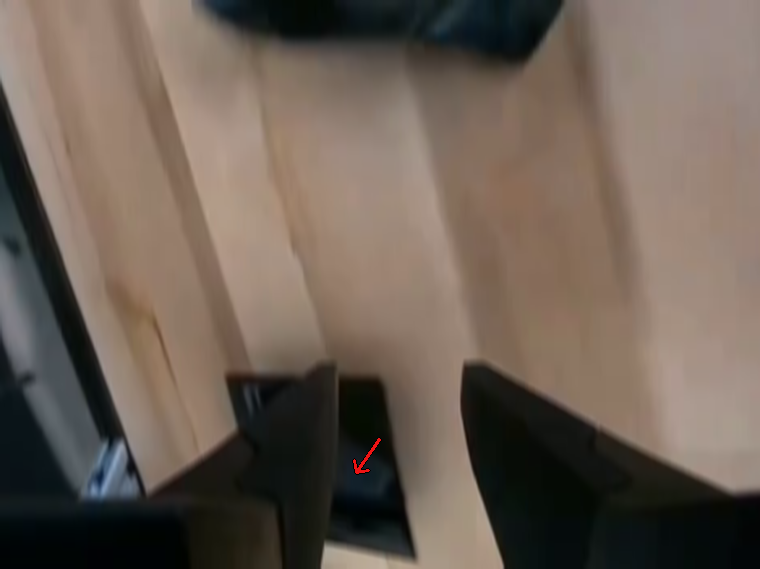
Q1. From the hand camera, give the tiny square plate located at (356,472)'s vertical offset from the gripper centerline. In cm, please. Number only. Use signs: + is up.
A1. -6.6

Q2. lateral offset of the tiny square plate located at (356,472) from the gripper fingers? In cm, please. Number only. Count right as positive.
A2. -1.1

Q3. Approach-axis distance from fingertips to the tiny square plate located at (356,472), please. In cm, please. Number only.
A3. 5.1

